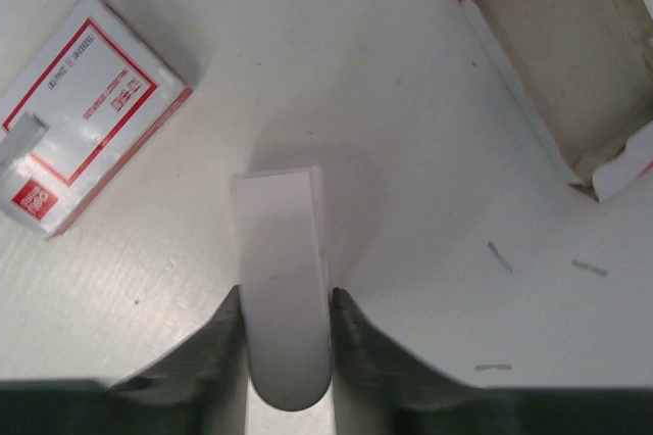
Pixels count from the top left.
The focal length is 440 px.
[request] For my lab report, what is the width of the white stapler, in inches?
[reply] 0.9 inches.
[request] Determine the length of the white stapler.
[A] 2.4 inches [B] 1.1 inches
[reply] A
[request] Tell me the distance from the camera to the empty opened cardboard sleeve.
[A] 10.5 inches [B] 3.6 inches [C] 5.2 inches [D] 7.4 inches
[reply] C
